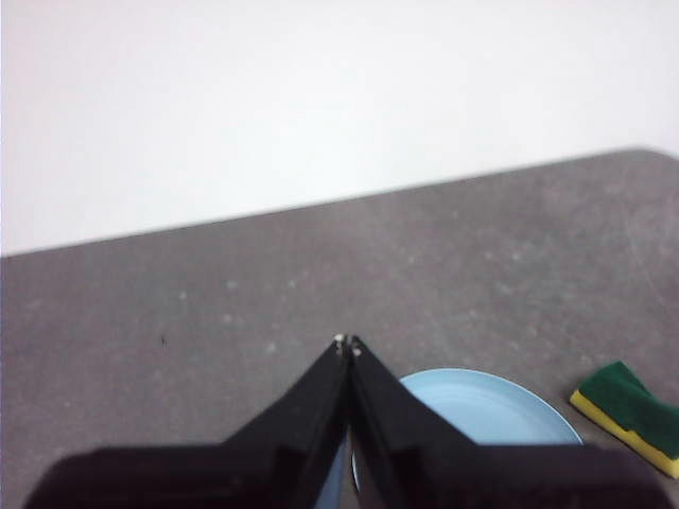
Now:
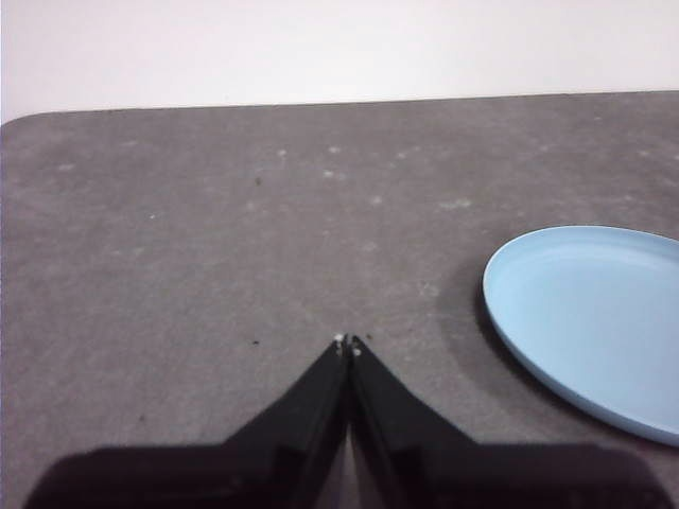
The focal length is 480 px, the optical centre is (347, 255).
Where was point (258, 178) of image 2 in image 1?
[163, 335]
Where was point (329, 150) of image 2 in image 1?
[227, 285]
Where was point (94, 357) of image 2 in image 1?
out of view
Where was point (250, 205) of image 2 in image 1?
[158, 372]
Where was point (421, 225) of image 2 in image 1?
hidden
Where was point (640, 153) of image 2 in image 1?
[486, 255]
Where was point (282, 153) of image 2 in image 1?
[183, 296]
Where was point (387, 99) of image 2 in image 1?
[278, 208]
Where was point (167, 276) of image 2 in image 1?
hidden
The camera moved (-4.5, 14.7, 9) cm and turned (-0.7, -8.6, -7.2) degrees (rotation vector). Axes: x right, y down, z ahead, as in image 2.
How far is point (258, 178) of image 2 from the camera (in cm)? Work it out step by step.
Same point in image 1: (163, 335)
Lens distortion: small
Corrected for the turn = (163, 335) rotated by (0.7, 8.6, 7.2) degrees = (234, 307)
Disparity in y = 307 - 178 = 129 px
Pixels from centre = 307 - 255 = 52 px
Depth = (focal length * move down - pixels from centre * move ahead) / disparity = (480 * 14.7 - 52 * 9) / 129 = (7056 - 468) / 129 = 6588 / 129 = 51.1 cm
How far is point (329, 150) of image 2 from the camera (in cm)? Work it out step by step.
Same point in image 1: (227, 285)
Lens distortion: small
Corrected for the turn = (227, 285) rotated by (0.7, 8.6, 7.2) degrees = (299, 268)
Disparity in y = 268 - 150 = 118 px
Pixels from centre = 268 - 255 = 13 px
Depth = (focal length * move down - pixels from centre * move ahead) / disparity = (480 * 14.7 - 13 * 9) / 118 = (7056 - 117) / 118 = 6939 / 118 = 58.8 cm
